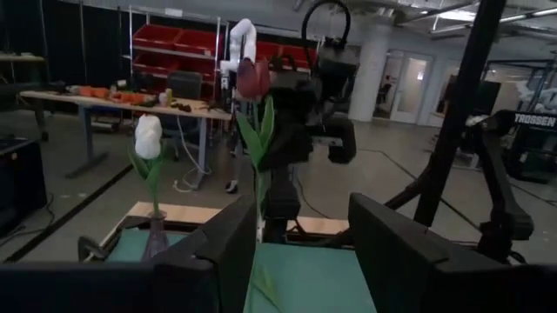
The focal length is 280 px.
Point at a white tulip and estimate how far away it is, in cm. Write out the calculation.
Location: (150, 129)
Opposite edges: (148, 116), (148, 158)
Size in the image = 158 − 116 = 42 px
Real size ≈ 6.6 cm
Depth = focal length × real size ÷ size in the image = 280 × 6.6 ÷ 42 = 44.0 cm
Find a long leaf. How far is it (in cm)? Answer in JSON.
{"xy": [254, 142], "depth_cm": 34.9}
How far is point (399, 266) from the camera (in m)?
0.070
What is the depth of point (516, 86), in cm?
483.5
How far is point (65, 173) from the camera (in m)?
2.827
